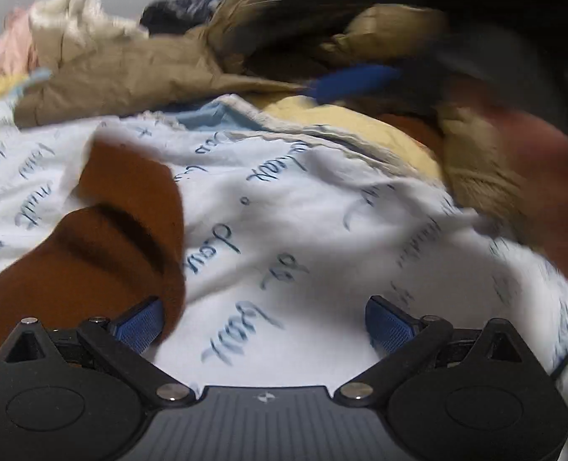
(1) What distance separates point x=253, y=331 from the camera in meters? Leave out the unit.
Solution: 0.141
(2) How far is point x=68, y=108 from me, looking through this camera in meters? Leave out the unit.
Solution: 0.243
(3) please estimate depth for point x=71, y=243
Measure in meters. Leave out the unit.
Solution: 0.154
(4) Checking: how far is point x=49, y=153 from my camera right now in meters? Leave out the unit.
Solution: 0.211
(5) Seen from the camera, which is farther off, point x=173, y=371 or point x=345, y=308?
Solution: point x=345, y=308
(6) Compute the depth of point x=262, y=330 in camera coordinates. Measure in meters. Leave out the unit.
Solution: 0.142
